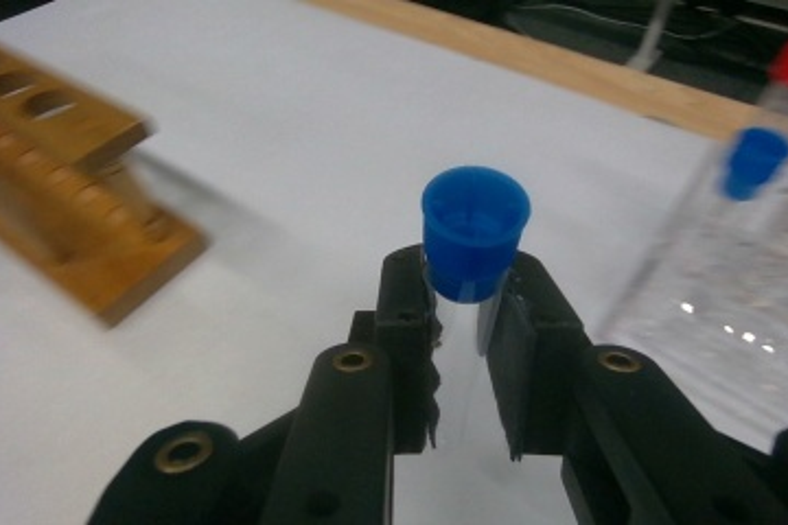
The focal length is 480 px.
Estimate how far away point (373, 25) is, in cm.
47.3
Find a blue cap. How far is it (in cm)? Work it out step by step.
Location: (473, 200)
Edges: (476, 167), (476, 300)
Size in pixels = 300 - 167 = 133 px
True size ≈ 2.2 cm
Distance from the camera = focal length · true size / size in pixels = 480 · 2.2 / 133 = 7.9 cm
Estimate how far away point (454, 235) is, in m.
0.070
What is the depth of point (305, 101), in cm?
35.9
